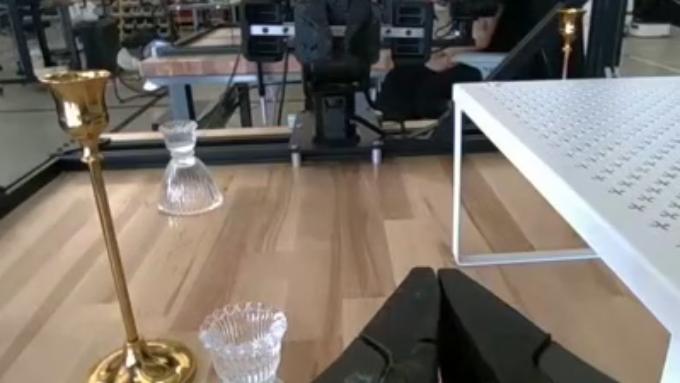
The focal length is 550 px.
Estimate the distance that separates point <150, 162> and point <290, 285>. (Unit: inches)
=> It's about 16.0 inches.
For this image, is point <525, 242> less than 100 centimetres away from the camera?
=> Yes.
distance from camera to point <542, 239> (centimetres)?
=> I'd say 51.8 centimetres.
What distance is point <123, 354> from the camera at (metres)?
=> About 0.371 metres.
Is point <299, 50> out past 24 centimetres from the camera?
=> Yes.
